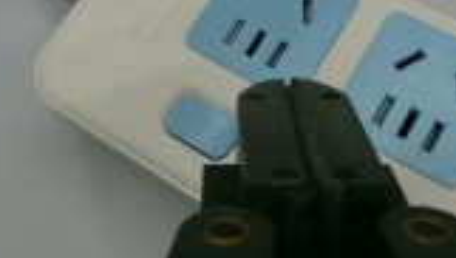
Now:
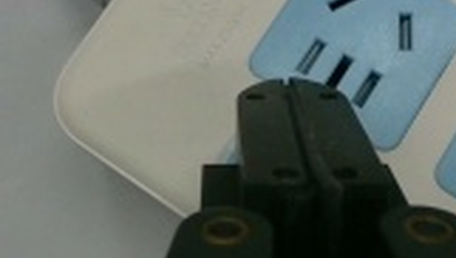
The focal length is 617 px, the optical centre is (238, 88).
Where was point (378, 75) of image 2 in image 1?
[286, 43]
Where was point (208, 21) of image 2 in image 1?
[155, 9]
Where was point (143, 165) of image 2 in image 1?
[103, 122]
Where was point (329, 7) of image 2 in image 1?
out of view
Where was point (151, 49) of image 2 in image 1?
[110, 33]
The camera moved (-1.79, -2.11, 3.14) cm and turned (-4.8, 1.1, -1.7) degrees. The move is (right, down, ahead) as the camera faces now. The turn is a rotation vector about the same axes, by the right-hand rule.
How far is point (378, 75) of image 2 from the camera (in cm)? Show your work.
Match in image 1: (286, 43)
Lens distortion: small
Without the rotation = (286, 43) rotated by (4.8, -1.1, 1.7) degrees = (277, -8)
Disparity in x = 277 − 378 = -101 px
Pixels from centre = 277 − 238 = 39 px
Depth = (focal length × move right − pixels from centre × move ahead) ÷ disparity = (617 × (-1.79) − 39 × 3.14) ÷ (-101) = (-1104.43 − 122.46) ÷ (-101) = -1226.89 ÷ (-101) = 12.1 cm
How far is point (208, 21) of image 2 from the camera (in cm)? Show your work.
Match in image 1: (155, 9)
Lens distortion: small
Without the rotation = (155, 9) rotated by (4.8, -1.1, 1.7) degrees = (145, -47)
Disparity in y = -47 − 21 = -68 px
Pixels from centre = -47 − 88 = -135 px
Depth = (focal length × move down − pixels from centre × move ahead) ÷ disparity = (617 × (-2.11) − (-135) × 3.14) ÷ (-68) = (-1301.87 − (-423.9)) ÷ (-68) = -877.97 ÷ (-68) = 12.9 cm
